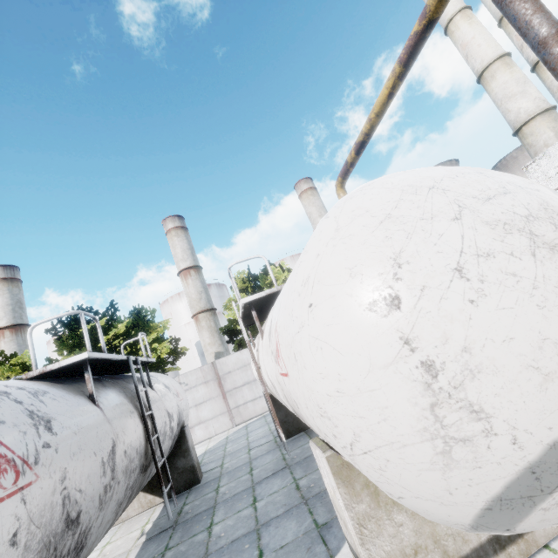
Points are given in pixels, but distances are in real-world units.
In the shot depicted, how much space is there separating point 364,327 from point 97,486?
4434mm

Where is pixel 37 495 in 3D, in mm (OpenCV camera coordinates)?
(-2422, 2169, 2793)

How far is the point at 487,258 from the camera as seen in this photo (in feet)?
5.52

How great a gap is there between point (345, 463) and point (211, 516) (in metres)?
5.56

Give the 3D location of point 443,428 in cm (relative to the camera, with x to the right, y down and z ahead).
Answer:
(97, 88, 164)

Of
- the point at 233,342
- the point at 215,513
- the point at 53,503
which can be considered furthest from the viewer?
the point at 233,342

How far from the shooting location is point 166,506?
5551mm

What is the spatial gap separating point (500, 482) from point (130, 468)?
221 inches

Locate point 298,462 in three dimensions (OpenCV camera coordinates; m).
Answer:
(0.52, 4.89, 7.43)

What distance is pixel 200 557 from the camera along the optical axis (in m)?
5.11

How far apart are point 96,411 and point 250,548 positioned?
11.5ft

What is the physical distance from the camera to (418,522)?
2.81 meters

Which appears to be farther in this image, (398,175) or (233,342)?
(233,342)

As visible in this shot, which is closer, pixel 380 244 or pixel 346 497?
pixel 380 244

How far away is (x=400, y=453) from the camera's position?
5.86ft

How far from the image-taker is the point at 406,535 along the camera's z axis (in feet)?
9.05

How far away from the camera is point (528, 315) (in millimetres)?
1556

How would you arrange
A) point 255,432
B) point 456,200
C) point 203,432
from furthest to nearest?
point 203,432 → point 255,432 → point 456,200

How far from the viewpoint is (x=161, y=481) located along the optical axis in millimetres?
5660

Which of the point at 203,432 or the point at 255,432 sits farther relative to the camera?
the point at 203,432

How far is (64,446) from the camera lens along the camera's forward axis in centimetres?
343

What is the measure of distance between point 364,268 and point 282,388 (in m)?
2.44

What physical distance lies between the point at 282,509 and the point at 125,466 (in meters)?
3.14
